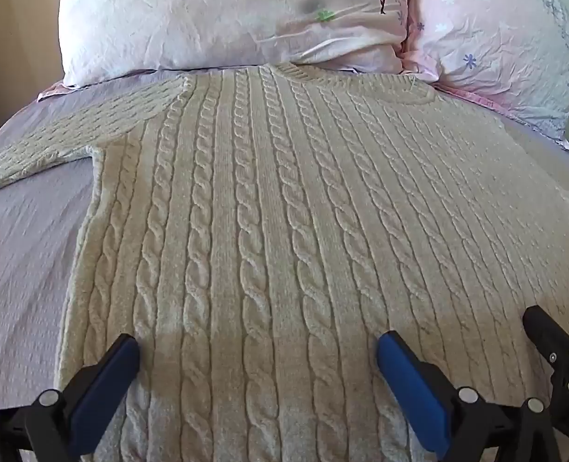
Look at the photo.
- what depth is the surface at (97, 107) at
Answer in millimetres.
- 253 mm.
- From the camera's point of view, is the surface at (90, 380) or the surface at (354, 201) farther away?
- The surface at (354, 201).
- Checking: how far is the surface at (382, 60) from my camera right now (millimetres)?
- 326 mm.
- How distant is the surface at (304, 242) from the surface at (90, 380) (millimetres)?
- 111 mm.
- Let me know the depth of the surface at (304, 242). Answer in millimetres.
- 140 mm.
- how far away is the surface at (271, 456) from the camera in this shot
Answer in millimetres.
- 78 mm.
